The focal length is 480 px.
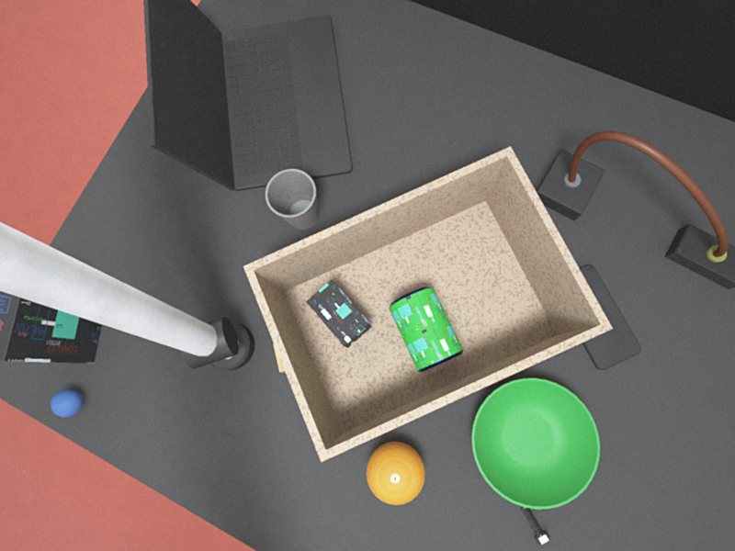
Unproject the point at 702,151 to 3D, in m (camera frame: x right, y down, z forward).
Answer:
(0.543, -0.200, 0.785)

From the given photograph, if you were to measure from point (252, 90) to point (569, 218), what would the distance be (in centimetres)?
58.0

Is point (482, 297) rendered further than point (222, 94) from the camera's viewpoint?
No

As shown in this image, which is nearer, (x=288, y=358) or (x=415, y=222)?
(x=288, y=358)

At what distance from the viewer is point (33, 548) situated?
5.080 ft

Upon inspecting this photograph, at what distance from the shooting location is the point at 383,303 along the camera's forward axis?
770mm

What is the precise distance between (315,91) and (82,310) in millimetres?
575

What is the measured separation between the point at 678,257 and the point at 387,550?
2.018 feet

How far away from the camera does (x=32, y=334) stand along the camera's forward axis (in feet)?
2.14

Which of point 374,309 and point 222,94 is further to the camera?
point 222,94

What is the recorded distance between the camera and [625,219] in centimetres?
77.2

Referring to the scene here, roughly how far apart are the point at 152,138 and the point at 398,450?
1.765 feet

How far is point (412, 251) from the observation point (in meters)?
0.78

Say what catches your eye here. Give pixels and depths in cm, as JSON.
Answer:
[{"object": "box", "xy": [339, 314], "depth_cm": 71.3}, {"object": "can", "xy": [425, 328], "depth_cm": 68.4}, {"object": "bowl", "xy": [536, 444], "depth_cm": 71.2}]

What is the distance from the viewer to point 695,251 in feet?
2.37

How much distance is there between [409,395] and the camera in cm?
73.9

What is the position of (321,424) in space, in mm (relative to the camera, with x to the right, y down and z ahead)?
(-58, 188, 610)

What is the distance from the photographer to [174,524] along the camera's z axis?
1532mm
